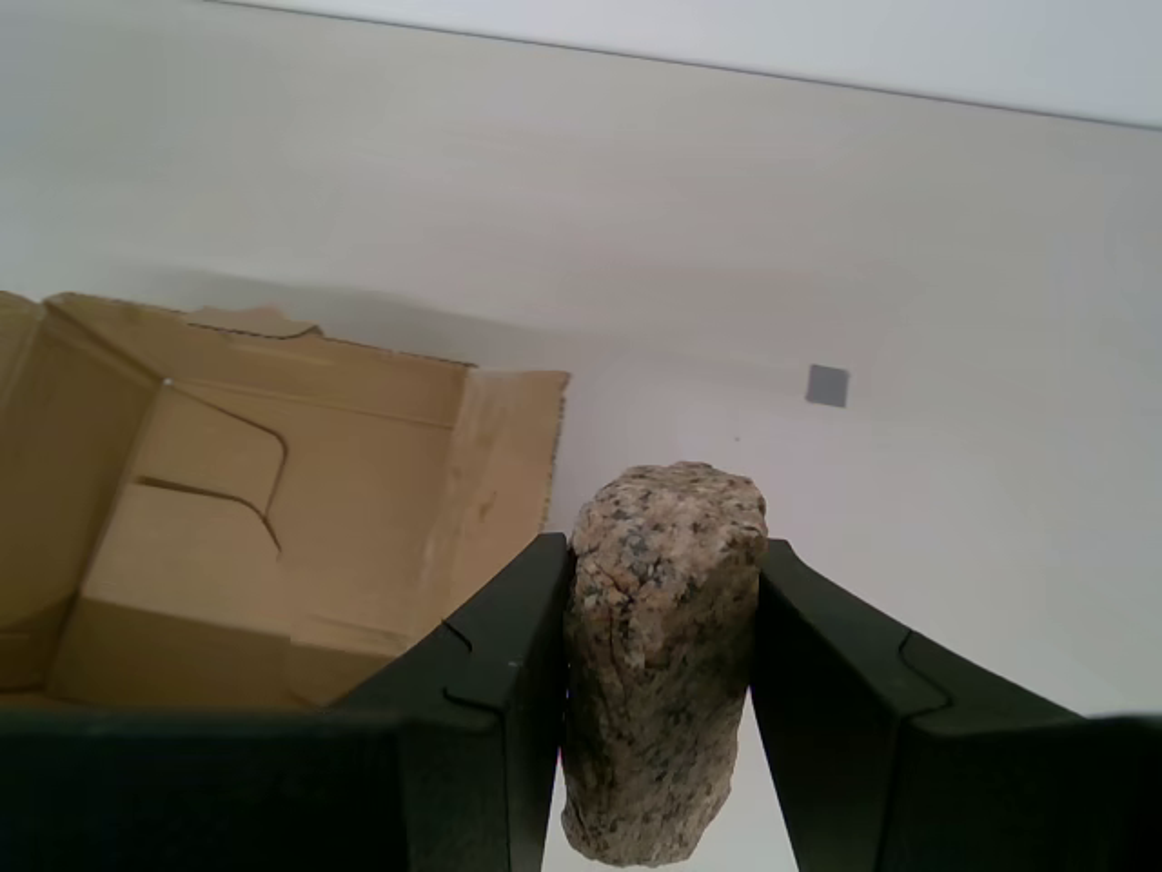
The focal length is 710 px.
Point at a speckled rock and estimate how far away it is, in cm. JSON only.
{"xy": [672, 536], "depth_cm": 8.7}
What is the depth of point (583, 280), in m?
0.471
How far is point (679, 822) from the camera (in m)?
0.100
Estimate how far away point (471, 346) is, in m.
0.459
